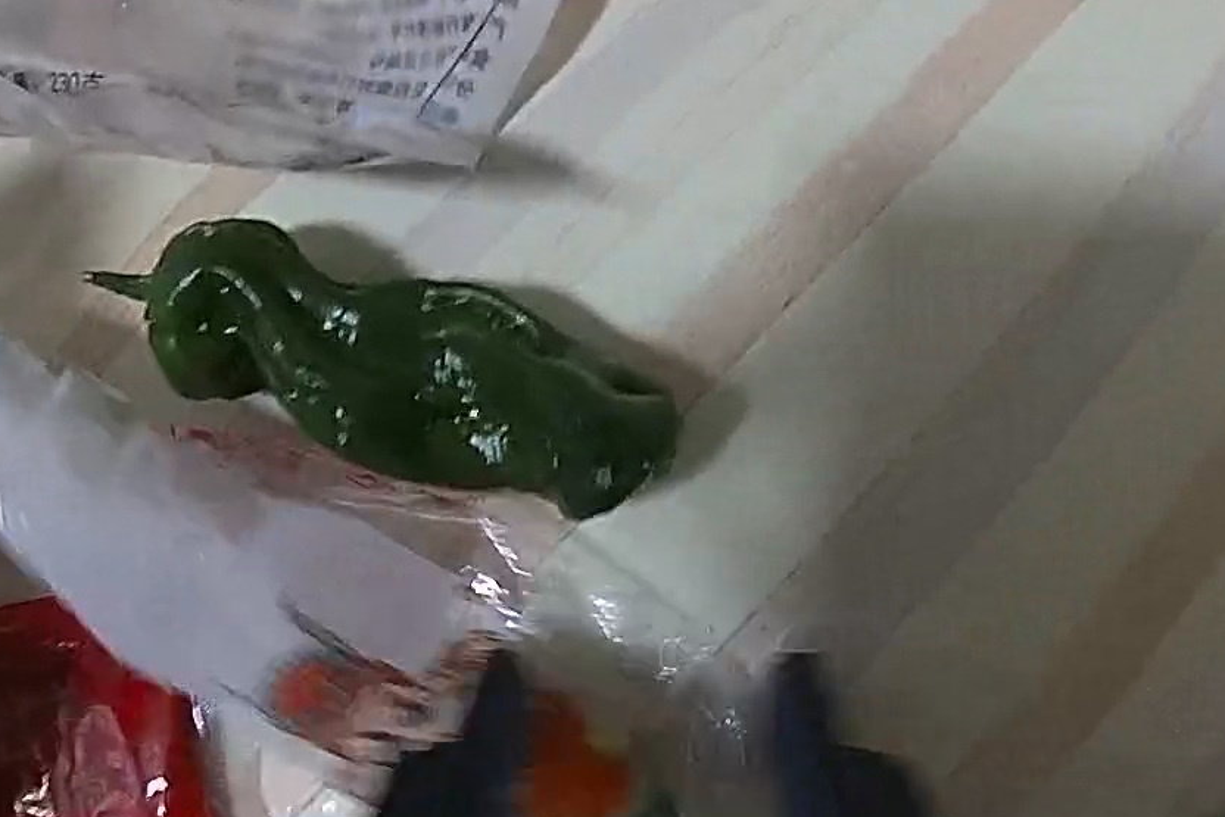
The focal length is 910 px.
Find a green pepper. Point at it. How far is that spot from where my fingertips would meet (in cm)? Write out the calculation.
Where the fingertips would meet: at (653, 691), depth ~ 12.9 cm
Green pepper: at (427, 380), depth ~ 12.3 cm
Forward = object depth - fingertip depth = 12.3 - 12.9 = -0.6 cm
Right of the fingertips ~ -3.1 cm
Down from the fingertips ~ -4.5 cm
Distance = sqrt(forward**2 + right**2 + down**2) = sqrt((-0.6)**2 + (-3.1)**2 + (-4.5)**2) = 5.5 cm
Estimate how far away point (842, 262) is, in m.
0.141
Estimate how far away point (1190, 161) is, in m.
0.141
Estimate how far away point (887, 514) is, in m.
0.135
